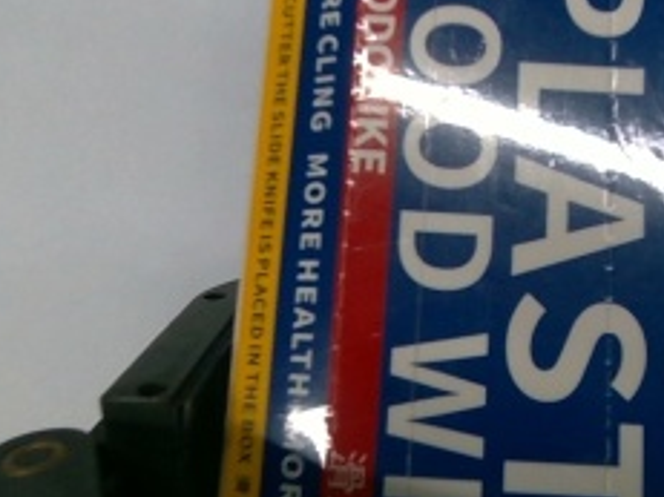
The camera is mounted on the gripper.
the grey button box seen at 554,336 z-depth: No grey button box visible
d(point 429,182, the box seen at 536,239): 1.7 centimetres
